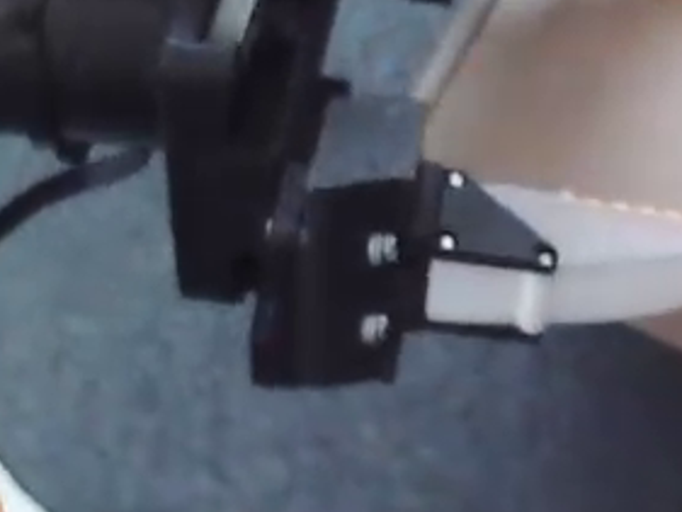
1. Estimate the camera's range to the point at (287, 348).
23.4 centimeters or so.
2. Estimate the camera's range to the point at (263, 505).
42.0 centimeters or so.
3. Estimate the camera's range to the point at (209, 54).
21.0 centimeters or so.
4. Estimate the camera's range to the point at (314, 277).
22.9 centimeters or so.
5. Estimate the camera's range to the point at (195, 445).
44.4 centimeters or so.
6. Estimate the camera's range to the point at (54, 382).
48.8 centimeters or so.
